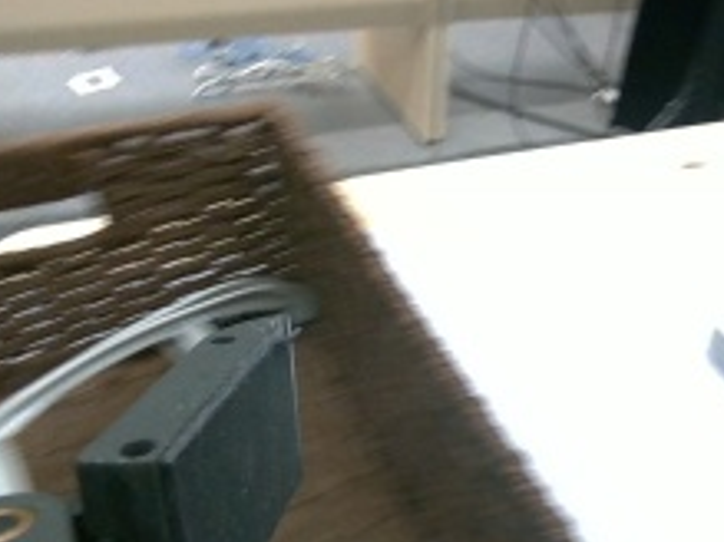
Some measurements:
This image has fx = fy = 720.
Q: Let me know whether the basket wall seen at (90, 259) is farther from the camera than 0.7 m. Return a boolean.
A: False
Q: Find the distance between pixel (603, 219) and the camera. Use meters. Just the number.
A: 0.498
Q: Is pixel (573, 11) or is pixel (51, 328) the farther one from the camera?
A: pixel (573, 11)
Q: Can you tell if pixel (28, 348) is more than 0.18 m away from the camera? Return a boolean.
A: True
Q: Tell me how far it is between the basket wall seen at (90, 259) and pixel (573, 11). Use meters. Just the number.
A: 1.703
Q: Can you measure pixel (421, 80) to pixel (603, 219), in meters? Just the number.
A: 1.417
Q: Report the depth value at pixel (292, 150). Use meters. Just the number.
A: 0.330
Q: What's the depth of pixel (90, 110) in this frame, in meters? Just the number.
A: 2.026
